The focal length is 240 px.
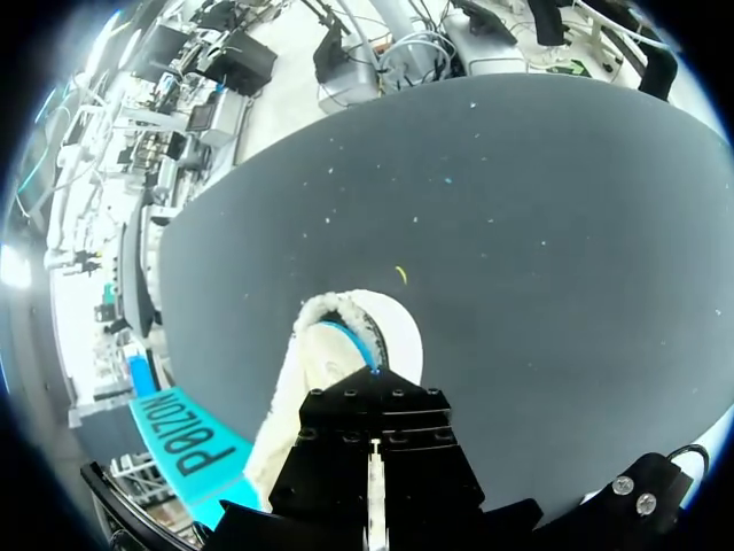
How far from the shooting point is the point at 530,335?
5.03 inches

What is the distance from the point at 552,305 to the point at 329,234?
0.169 metres

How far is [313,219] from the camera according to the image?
19.4 cm

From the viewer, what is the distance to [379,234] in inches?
6.67

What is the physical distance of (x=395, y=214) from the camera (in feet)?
0.536

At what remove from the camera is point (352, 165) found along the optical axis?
0.579 feet

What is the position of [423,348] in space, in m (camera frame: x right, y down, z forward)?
(0.034, 0.045, 0.159)

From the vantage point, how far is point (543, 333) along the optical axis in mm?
124

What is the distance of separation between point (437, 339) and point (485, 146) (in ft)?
0.445

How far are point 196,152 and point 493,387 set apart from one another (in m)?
2.397

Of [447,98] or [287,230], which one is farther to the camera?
[287,230]

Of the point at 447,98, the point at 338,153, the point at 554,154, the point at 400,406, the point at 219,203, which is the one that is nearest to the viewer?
the point at 400,406

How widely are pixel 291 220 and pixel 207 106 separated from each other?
73.83 inches

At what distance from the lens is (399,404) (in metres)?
0.079

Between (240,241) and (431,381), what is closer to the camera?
(431,381)

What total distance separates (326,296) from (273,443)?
0.311ft

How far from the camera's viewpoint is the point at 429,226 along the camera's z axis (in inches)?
6.05

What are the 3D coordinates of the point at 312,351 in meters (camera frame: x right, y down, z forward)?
(-0.035, 0.040, 0.132)

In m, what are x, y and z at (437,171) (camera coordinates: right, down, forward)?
(0.043, -0.075, 0.149)

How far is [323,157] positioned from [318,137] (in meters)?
0.027

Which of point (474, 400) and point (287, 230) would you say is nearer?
point (474, 400)

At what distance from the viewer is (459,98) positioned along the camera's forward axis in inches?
5.36

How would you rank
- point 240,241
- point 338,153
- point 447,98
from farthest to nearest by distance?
1. point 240,241
2. point 338,153
3. point 447,98
